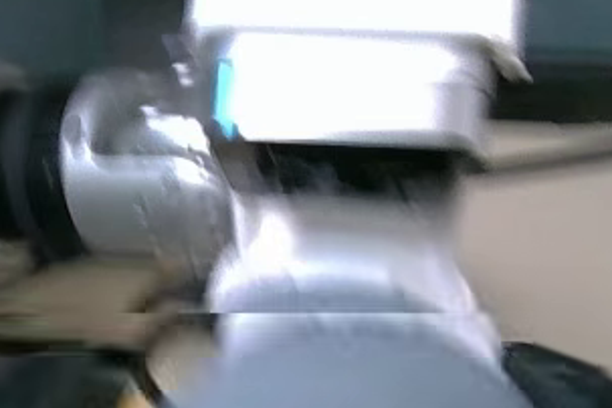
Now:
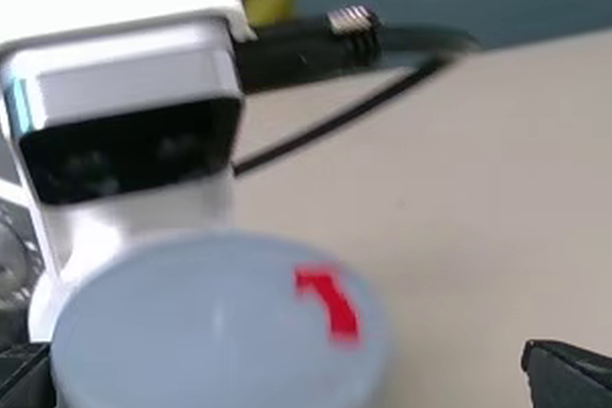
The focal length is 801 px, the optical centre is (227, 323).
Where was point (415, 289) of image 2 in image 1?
[575, 325]
